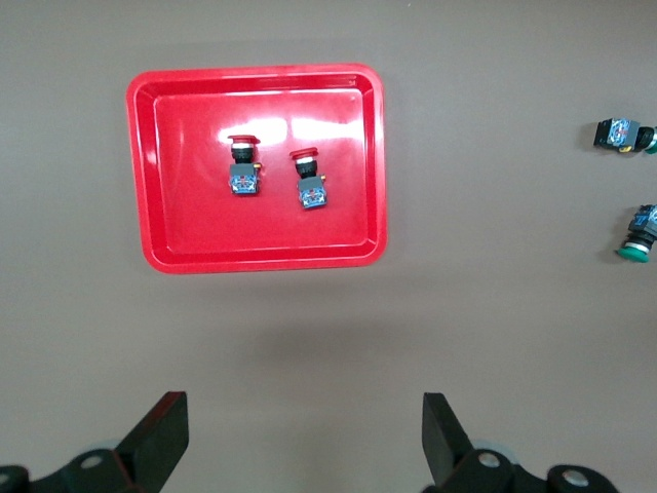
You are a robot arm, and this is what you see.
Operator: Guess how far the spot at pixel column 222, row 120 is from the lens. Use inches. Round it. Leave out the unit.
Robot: 21
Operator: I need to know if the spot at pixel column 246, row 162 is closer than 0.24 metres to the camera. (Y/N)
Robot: N
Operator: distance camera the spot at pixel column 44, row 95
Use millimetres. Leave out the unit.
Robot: 530
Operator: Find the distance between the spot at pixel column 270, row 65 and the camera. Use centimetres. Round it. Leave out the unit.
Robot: 53
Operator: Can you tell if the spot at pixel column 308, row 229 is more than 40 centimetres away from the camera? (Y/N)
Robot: Y
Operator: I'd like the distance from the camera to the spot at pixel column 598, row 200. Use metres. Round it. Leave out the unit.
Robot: 0.57
